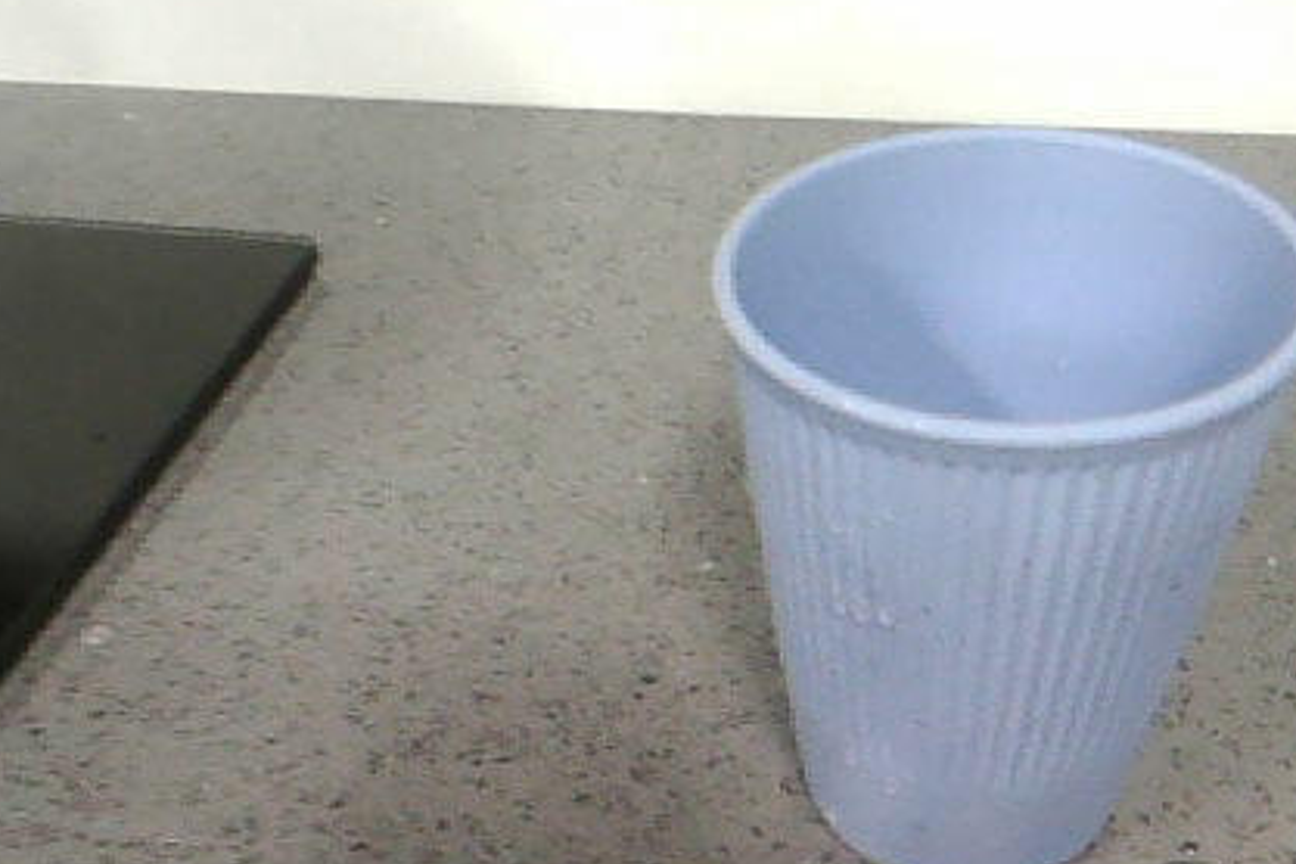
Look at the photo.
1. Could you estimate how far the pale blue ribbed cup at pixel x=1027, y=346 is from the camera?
24.0 centimeters
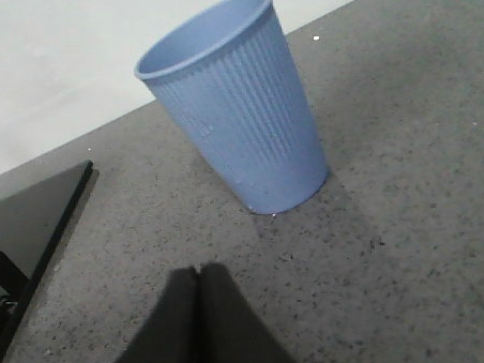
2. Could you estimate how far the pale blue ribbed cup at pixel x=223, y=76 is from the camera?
24.5 centimeters
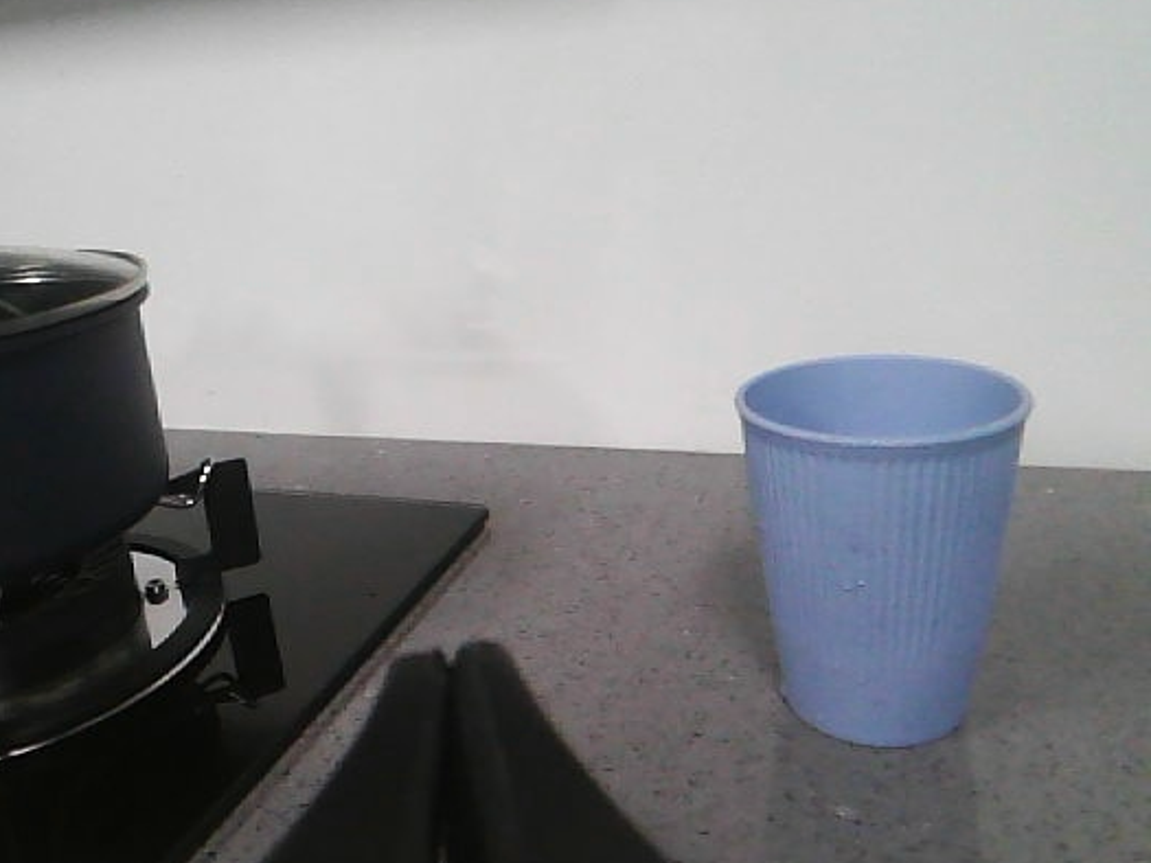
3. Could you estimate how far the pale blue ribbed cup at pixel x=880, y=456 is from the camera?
28.7 centimeters
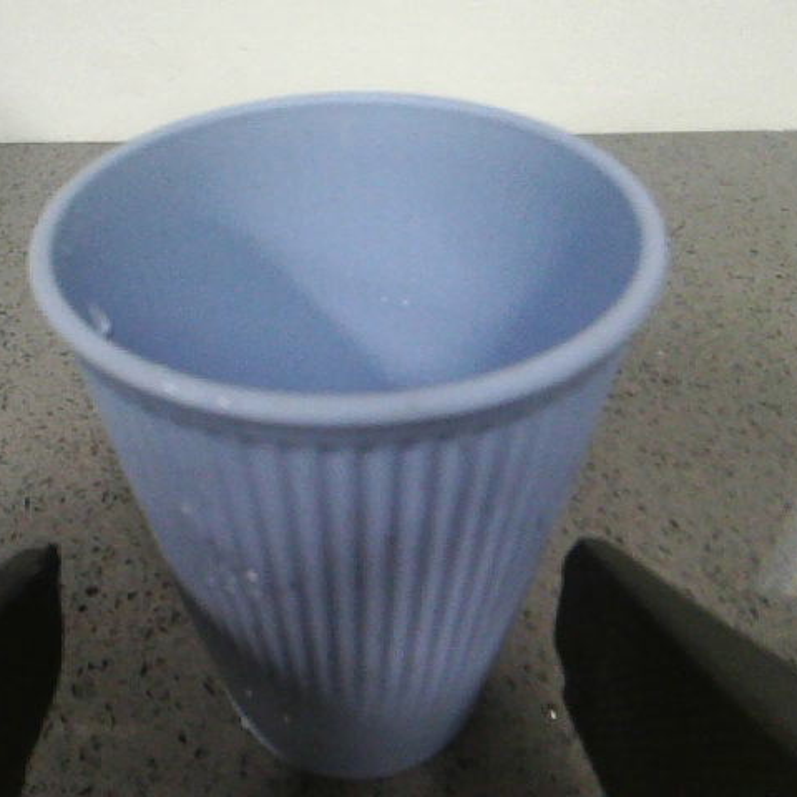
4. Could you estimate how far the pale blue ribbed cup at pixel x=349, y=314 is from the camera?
15.2 centimeters
